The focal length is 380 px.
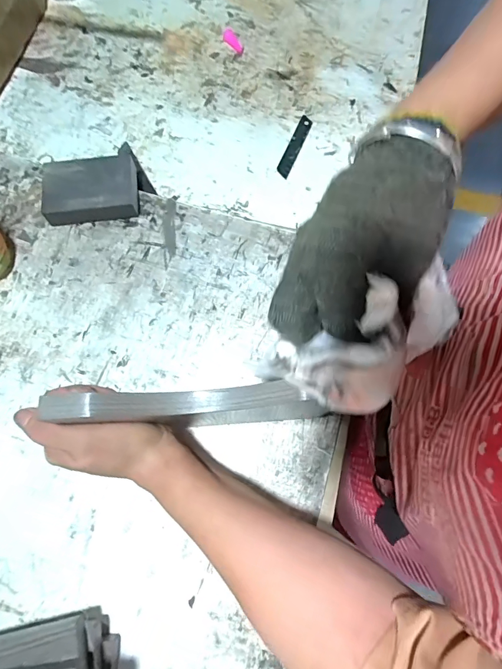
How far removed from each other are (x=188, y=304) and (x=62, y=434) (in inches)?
7.75

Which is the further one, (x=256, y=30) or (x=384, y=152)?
(x=256, y=30)

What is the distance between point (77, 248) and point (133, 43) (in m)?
0.352

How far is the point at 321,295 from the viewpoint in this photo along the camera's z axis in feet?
0.648

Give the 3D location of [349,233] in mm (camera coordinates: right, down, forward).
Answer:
(49, -50, 189)

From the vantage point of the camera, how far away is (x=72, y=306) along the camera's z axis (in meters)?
0.412

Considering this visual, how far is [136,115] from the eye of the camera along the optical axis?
51.8cm

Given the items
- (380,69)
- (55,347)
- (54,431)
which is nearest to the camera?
(54,431)

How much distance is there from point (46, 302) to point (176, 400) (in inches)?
9.66

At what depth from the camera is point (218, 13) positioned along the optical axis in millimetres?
581

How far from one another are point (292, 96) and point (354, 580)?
0.557 metres

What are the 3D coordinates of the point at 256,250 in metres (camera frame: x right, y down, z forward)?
(0.006, -0.094, 0.430)

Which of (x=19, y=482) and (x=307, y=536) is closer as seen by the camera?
(x=307, y=536)

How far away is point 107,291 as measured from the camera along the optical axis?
417mm

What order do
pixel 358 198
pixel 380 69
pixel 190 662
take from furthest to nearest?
pixel 380 69
pixel 190 662
pixel 358 198

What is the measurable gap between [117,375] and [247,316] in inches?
5.72

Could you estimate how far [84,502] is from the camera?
1.156 feet

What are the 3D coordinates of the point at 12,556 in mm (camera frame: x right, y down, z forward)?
(-212, 198, 342)

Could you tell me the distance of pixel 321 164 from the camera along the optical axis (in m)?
0.487

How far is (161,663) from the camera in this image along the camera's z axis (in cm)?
31.7

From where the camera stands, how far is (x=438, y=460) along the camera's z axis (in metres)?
0.184

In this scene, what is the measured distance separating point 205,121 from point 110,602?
0.551 metres

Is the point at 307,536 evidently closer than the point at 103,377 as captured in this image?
Yes
